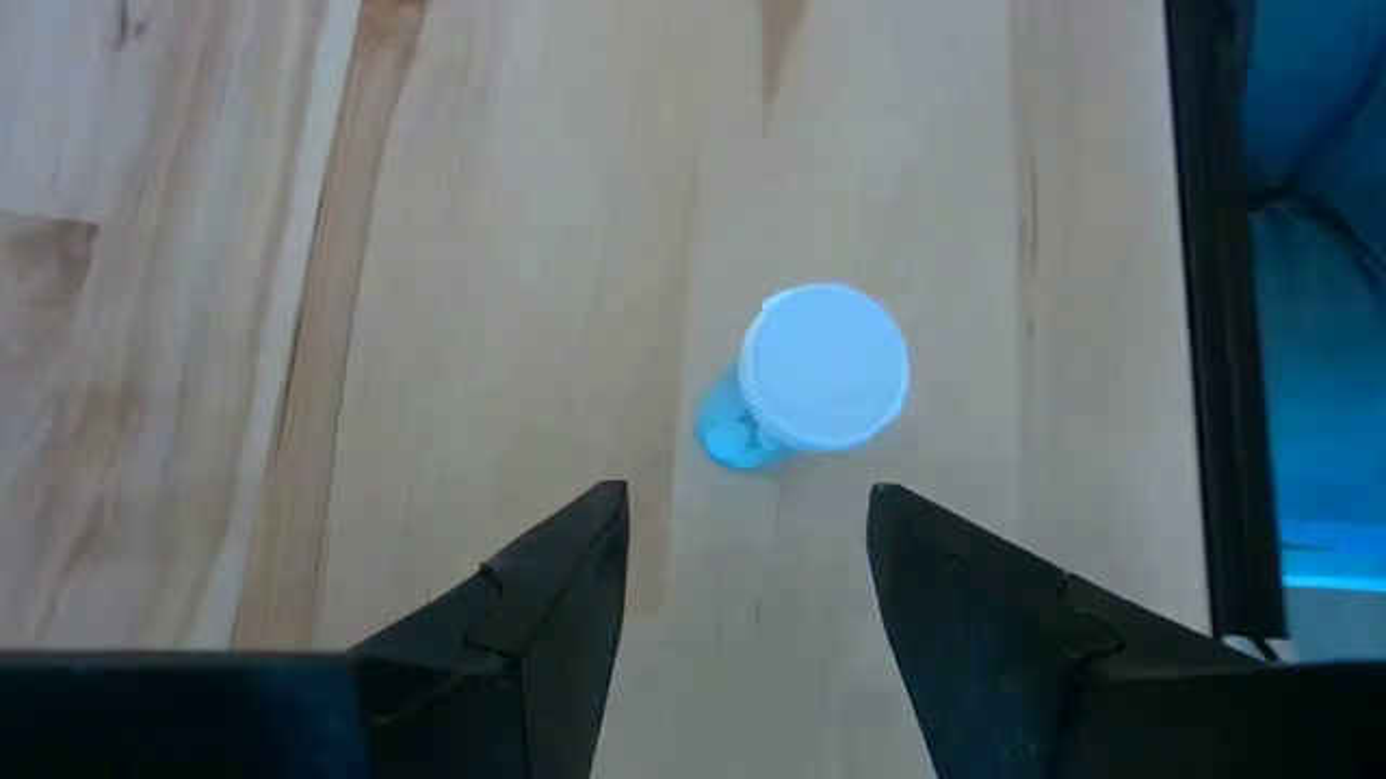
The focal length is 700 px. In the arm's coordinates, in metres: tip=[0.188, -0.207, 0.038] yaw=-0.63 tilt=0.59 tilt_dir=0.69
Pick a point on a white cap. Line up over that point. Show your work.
White cap: at (826, 355)
Going straight down, the gripper lands at: (698, 531)
Error right in the image ≈ 0.009 m
Error up in the image ≈ 0.025 m
Image right, in the arm's axes = (cos(yaw), sin(yaw)) = (cos(-0.63), sin(-0.63)) = (0.808, -0.589)
Image up, in the arm's axes = (-sin(yaw), cos(yaw)) = (0.589, 0.808)
Move = error right × image right + error up × image up = 0.009 × (0.808, -0.589) + 0.025 × (0.589, 0.808) = (0.022, 0.015) m
Goal = tip + move = (0.188, -0.207) + (0.022, 0.015) = (0.210, -0.192) m
Distance to move = √(0.022² + 0.015²) = 0.027 m
Lined up already (within 0.02 m)? 0.027 ≥ 0.02, so no
